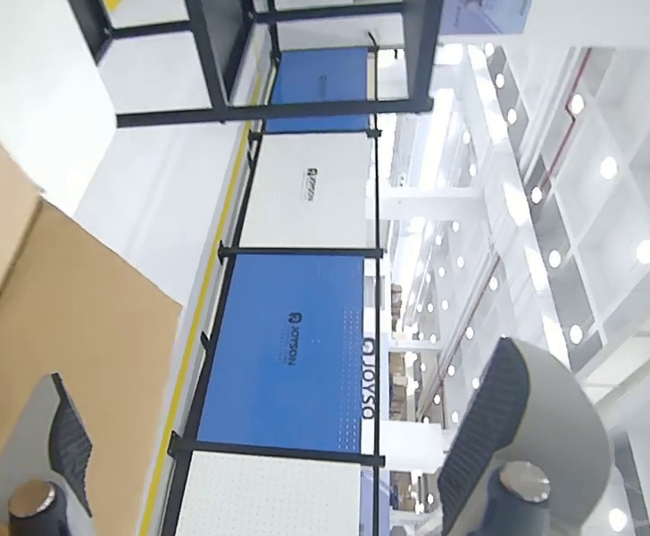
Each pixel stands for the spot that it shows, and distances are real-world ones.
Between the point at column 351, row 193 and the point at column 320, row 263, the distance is 26.7 inches.
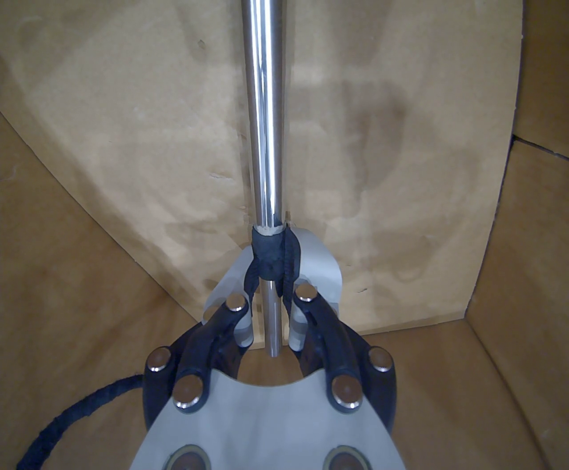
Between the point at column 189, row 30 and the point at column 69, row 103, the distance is 3.1 inches.
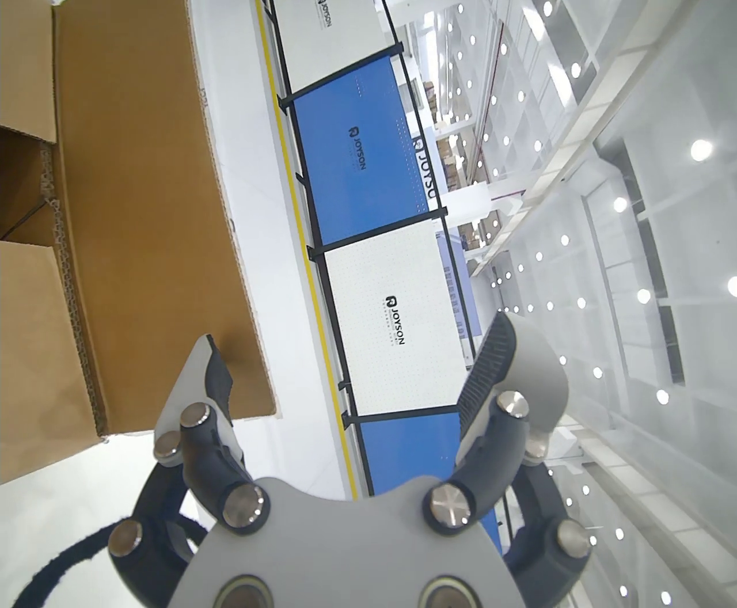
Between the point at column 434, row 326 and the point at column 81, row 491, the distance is 80.6 inches.
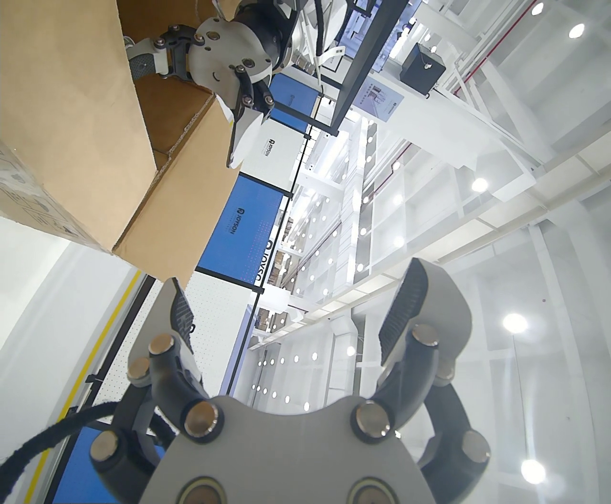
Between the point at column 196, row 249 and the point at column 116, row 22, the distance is 11.3 inches.
